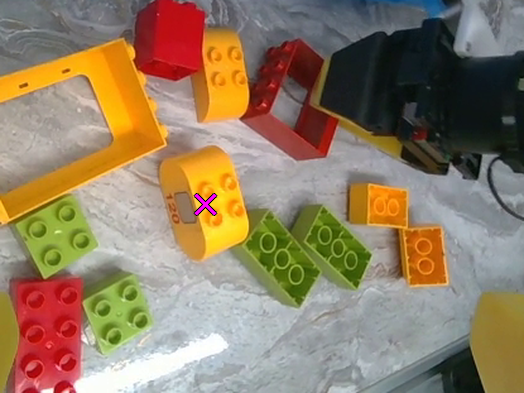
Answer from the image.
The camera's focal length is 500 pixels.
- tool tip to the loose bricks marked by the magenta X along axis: 16.6 centimeters
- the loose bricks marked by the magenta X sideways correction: 2.1 centimeters to the left
